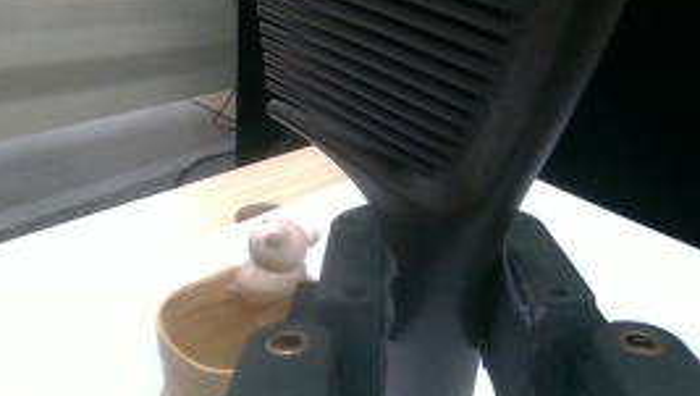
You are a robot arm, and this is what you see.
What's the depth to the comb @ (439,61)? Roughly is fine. Approx. 3 in
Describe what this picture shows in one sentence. A gripper holds a dark comb upright above a white table, with a tan container that has a small pale animal figure on its rim behind it.
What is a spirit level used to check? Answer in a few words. Whether a surface is level.
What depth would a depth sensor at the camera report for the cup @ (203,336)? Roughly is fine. Approx. 11 in
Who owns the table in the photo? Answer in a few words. Can't tell from the photo.
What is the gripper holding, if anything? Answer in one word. Comb
